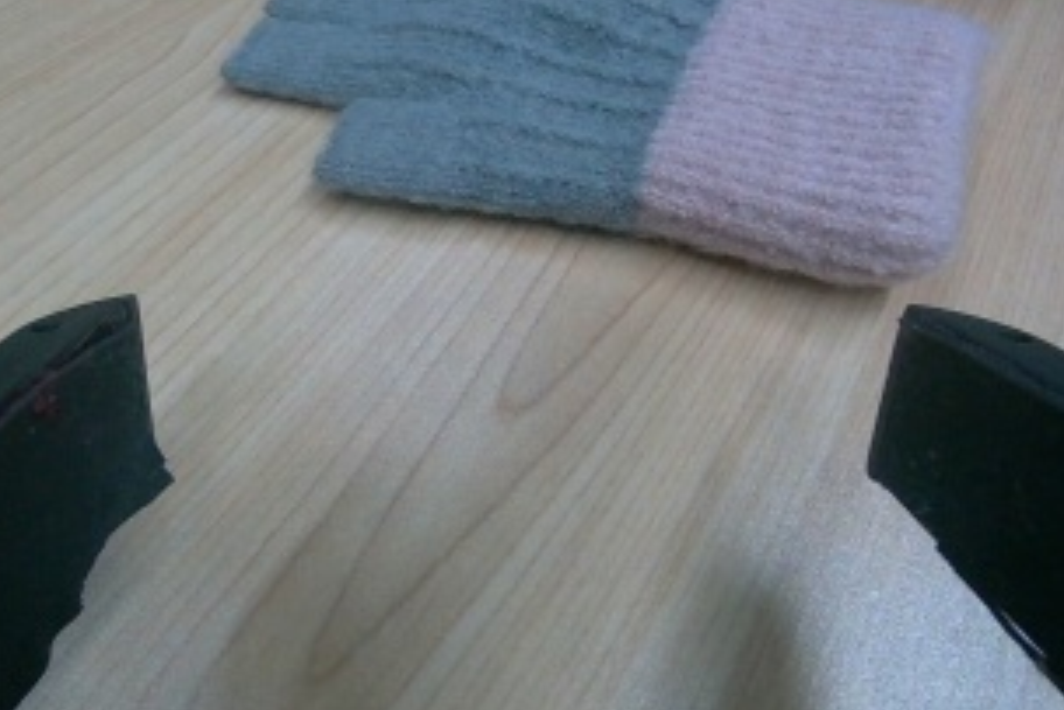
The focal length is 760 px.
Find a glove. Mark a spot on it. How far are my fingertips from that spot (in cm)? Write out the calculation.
Where the fingertips would meet: at (505, 355), depth ≈ 11.4 cm
Glove: at (579, 82), depth ≈ 15.9 cm
Ahead = object depth - fingertip depth = 15.9 - 11.4 = 4.5 cm
Right of the fingertips ≈ 1.9 cm
Down from the fingertips ≈ -5.4 cm
Straight-line distance = √(ahead² + right² + down²) = √(4.5² + 1.9² + (-5.4)²) = 7.3 cm
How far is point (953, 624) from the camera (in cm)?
10.4
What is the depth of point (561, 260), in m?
0.15
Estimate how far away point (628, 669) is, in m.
0.10
